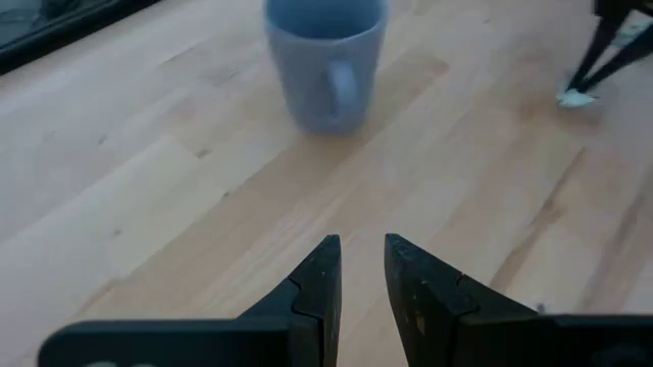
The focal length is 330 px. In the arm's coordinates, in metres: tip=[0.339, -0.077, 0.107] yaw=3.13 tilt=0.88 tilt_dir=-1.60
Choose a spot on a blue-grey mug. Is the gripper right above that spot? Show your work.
Blue-grey mug: at (324, 61)
Where the gripper would land: (343, 311)
Offset right in the image ~ -0.012 m
Offset up in the image ~ 0.142 m
Image right, in the arm's axes = (cos(yaw), sin(yaw)) = (cos(3.13), sin(3.13)) = (-1.000, 0.012)
Image up, in the arm's axes = (-sin(yaw), cos(yaw)) = (-0.012, -1.000)
Move = offset right * image right + offset up * image up = -0.012 * (-1.000, 0.012) + 0.142 * (-0.012, -1.000) = (0.010, -0.142) m
Goal = tip + move = (0.339, -0.077) + (0.010, -0.142) = (0.349, -0.219) m
Distance to move = sqrt(0.010**2 + (-0.142)**2) = 0.142 m
Lined up (within 0.02 m)? 0.142 >= 0.02, so no
